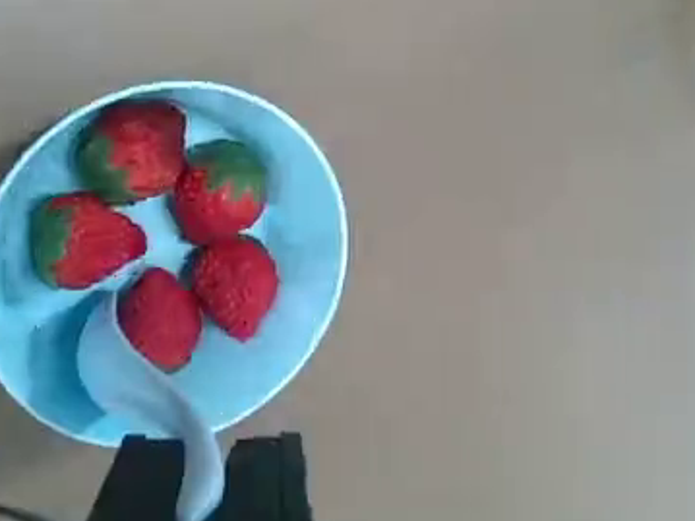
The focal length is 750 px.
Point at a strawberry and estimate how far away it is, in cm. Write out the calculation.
Position in the image: (84, 239)
Endpoints: (33, 262), (119, 213)
Span in the image = sqrt((119 - 33)**2 + (262 - 213)**2) = 99 px
Physical span ~ 3.1 cm
Depth = focal length * physical span / span in the image = 750 * 3.1 / 99 = 23.5 cm
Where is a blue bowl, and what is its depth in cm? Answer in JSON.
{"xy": [28, 324], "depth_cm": 23.9}
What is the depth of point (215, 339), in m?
0.275
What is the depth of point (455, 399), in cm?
36.5
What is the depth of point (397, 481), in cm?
36.3
